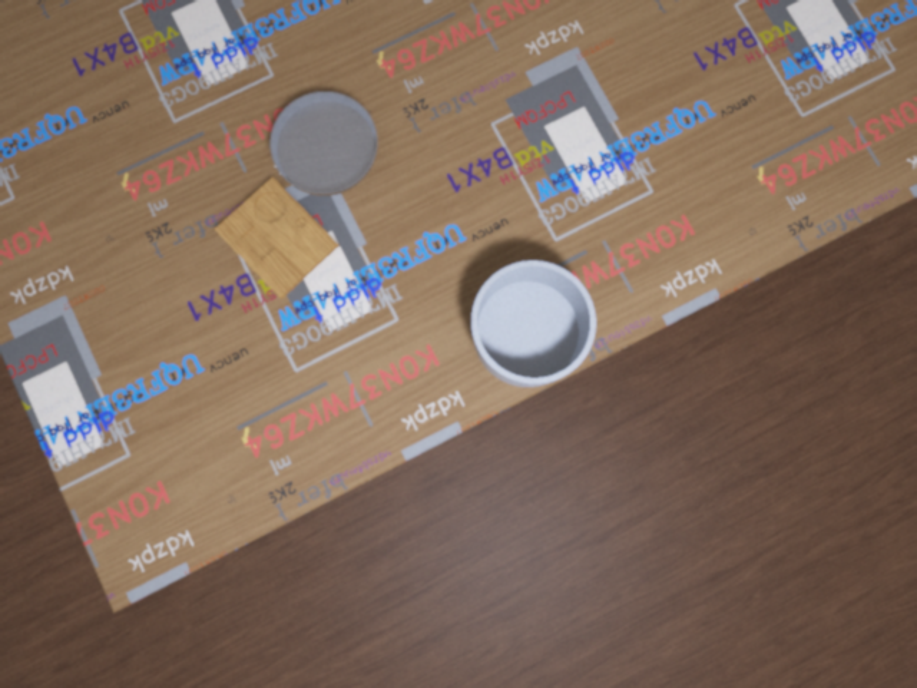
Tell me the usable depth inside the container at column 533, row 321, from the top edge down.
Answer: approx. 5.5 cm
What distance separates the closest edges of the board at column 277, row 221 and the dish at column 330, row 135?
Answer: approx. 0.7 cm
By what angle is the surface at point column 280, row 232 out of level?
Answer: approx. 0°
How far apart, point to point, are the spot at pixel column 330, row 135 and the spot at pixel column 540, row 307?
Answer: approx. 26.9 cm
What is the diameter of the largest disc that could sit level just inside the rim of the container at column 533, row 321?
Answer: approx. 10.0 cm
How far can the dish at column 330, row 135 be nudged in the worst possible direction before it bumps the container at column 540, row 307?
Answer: approx. 16.4 cm
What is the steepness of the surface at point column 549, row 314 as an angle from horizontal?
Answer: approx. 0°
